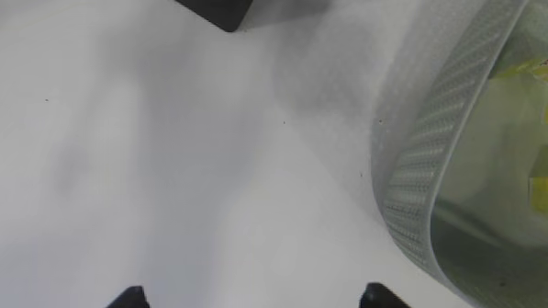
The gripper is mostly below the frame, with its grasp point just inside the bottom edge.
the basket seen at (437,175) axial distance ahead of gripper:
7.7 cm
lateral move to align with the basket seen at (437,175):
8.0 cm to the right
